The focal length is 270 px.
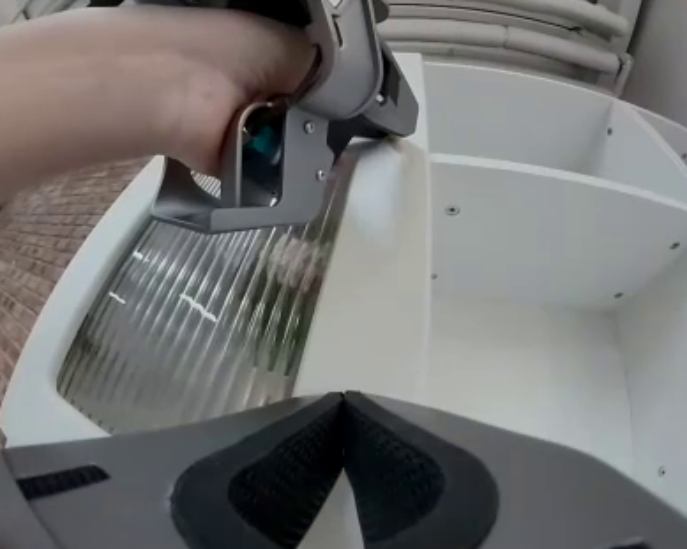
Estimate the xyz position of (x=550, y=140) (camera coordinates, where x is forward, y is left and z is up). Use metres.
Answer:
(0.426, -0.424, 0.270)

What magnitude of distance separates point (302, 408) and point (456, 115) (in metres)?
0.55

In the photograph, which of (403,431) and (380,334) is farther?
(380,334)

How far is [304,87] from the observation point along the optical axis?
0.09 metres

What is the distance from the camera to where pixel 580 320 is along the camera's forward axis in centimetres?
35.1

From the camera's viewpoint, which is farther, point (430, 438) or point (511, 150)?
point (511, 150)

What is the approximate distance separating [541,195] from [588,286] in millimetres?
214

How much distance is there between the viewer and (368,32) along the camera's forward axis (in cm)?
8.4

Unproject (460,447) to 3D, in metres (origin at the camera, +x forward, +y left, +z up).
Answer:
(0.063, -0.032, -0.048)

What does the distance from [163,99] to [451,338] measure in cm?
40.2

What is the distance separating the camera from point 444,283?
1.228 feet

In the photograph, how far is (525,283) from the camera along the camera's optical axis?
1.101ft

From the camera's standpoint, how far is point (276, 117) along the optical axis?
96mm

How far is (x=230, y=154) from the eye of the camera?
0.09 m

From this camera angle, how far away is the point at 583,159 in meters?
0.43
